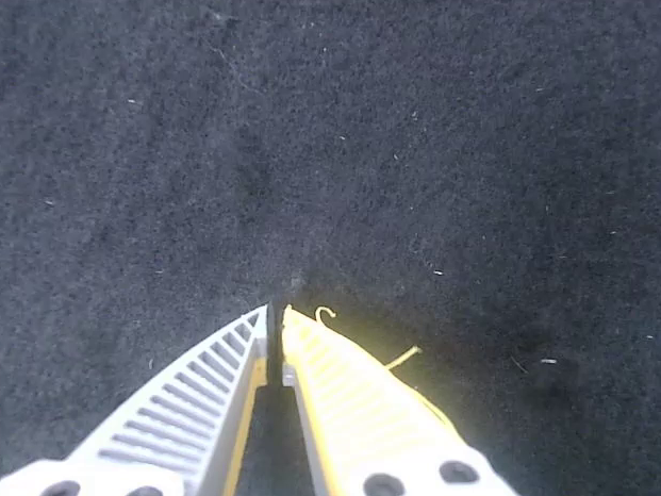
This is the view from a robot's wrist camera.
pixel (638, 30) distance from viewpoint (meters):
0.144
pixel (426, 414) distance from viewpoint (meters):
0.084
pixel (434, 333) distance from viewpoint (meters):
0.135
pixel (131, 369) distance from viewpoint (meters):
0.128
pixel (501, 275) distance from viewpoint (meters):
0.137
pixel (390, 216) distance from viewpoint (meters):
0.135
